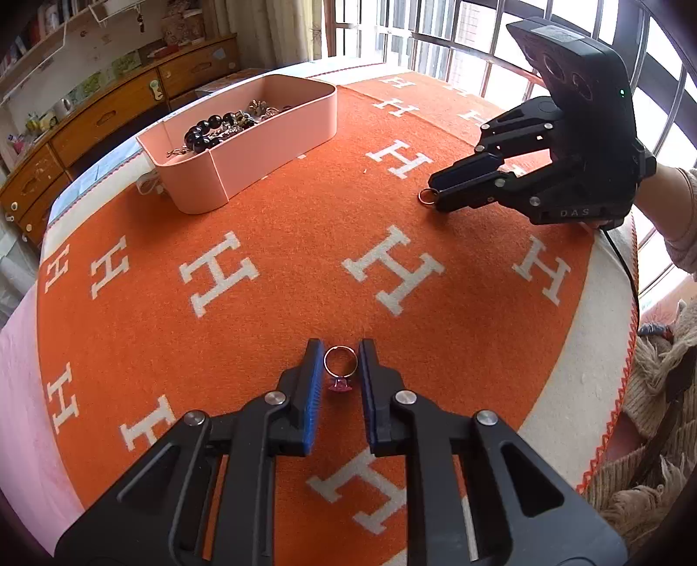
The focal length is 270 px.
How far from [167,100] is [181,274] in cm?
104.0

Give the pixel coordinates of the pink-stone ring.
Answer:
[340, 371]

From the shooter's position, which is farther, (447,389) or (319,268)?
(319,268)

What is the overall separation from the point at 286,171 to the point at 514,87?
0.650 m

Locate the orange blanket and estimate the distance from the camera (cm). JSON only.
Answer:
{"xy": [305, 244], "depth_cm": 16.6}

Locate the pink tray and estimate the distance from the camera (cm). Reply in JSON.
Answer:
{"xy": [244, 144], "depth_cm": 16.9}

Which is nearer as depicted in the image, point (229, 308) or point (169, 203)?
point (229, 308)

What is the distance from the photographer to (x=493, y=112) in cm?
29.9

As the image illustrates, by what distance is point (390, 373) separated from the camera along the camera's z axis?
0.309 ft

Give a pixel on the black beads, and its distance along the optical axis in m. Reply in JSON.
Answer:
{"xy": [207, 128], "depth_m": 0.208}

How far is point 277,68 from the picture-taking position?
0.765m

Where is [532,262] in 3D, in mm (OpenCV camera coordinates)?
(137, -8, 158)

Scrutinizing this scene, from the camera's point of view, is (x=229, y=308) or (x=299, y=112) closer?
(x=229, y=308)

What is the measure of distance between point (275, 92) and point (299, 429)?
0.334 meters

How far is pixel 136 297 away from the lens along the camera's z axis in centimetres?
14.5

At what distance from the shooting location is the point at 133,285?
5.90 inches

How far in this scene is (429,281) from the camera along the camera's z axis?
0.494 ft

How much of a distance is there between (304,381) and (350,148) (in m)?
0.205

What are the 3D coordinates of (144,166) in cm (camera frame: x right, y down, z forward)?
(-23.2, -12.5, 23.3)

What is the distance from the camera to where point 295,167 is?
0.209 meters

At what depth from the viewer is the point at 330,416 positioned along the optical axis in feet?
0.370
